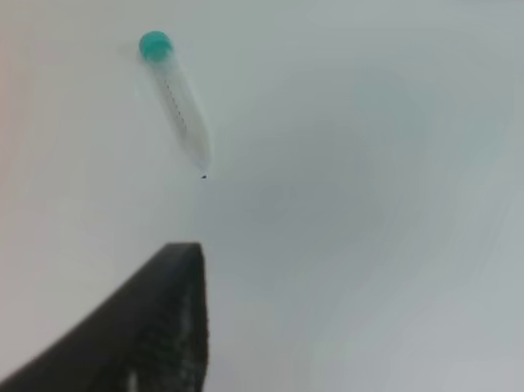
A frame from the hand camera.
The lateral shift required before the jaws line up with the teal cap is 13 cm left.
The approach-axis offset between the TCP and the teal cap is 42 cm.
